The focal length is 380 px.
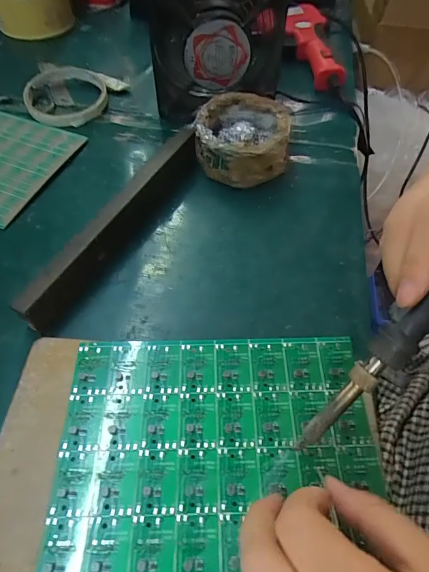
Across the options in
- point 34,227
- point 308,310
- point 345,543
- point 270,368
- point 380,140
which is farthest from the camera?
point 380,140

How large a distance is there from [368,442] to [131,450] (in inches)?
5.05

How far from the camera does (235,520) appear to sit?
0.186 m

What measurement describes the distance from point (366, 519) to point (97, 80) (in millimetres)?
455

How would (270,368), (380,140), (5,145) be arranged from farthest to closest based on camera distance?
(380,140) → (5,145) → (270,368)

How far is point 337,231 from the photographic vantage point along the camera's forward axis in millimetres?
319

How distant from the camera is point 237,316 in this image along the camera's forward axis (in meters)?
0.273

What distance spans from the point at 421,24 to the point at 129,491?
92.5 centimetres

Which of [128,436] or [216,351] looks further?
[216,351]

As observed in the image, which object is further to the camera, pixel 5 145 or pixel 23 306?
pixel 5 145

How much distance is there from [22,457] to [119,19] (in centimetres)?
56.1

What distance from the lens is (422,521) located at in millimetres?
242

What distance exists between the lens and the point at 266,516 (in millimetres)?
160

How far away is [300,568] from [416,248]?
0.132 m

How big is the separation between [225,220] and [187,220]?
0.103ft

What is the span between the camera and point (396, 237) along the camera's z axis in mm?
177

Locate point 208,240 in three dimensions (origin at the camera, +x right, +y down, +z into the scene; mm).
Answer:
(-5, -38, 311)

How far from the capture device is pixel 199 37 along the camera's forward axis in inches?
12.97

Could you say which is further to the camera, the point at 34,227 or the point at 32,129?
the point at 32,129

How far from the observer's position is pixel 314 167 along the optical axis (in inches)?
13.96

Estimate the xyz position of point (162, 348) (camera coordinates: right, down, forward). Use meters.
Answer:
(-0.032, 0.039, 0.236)

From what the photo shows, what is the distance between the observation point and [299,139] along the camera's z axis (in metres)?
0.377

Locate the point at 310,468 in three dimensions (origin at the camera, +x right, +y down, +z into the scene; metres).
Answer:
(0.051, 0.096, 0.199)
